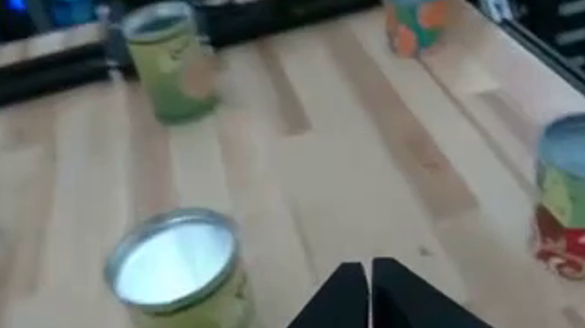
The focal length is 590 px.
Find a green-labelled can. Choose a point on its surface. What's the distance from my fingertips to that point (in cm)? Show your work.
Where the fingertips would meet: pixel (365, 286), depth ≈ 11.0 cm
Green-labelled can: pixel (161, 30), depth ≈ 54.8 cm
Ahead = object depth - fingertip depth = 54.8 - 11.0 = 43.8 cm
Right of the fingertips ≈ -14.9 cm
Down from the fingertips ≈ -16.2 cm
Straight-line distance = sqrt(ahead^2 + right^2 + down^2) = sqrt(43.8^2 + (-14.9)^2 + (-16.2)^2) = 49.0 cm
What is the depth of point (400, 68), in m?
0.605
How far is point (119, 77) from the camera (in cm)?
68.4
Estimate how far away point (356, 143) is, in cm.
51.9
